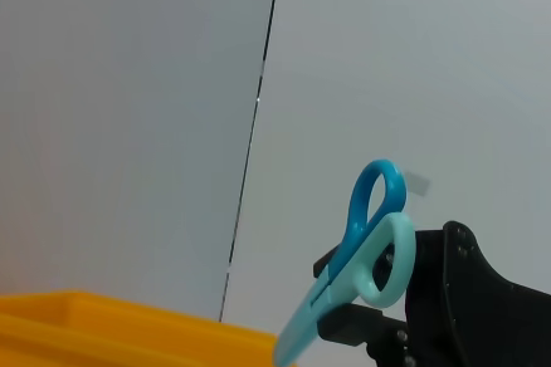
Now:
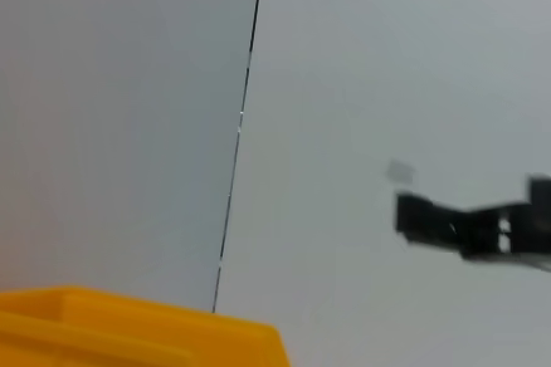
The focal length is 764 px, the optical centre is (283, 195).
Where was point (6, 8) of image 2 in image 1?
[21, 5]
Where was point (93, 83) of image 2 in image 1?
[106, 84]
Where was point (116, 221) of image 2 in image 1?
[125, 226]
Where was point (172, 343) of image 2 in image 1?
[180, 352]
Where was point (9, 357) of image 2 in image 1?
[13, 363]
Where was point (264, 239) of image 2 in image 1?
[274, 247]
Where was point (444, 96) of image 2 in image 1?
[461, 106]
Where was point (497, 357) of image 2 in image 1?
out of view
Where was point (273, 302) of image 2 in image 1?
[282, 311]
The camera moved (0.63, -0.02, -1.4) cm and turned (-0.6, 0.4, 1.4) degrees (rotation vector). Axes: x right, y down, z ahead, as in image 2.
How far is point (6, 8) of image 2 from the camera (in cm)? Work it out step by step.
Same point in image 1: (21, 5)
Lens distortion: small
Corrected for the turn = (21, 5) rotated by (0.6, -0.4, -1.4) degrees = (10, 3)
Parallax in y = 3 - 8 = -5 px, too small to triangulate
Depth ≈ 57.0 cm
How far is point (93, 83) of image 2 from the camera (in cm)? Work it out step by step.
Same point in image 1: (106, 84)
Lens distortion: small
Corrected for the turn = (106, 84) rotated by (0.6, -0.4, -1.4) degrees = (97, 80)
Parallax in x = 97 - 93 = 4 px, too small to triangulate
Depth ≈ 66.7 cm
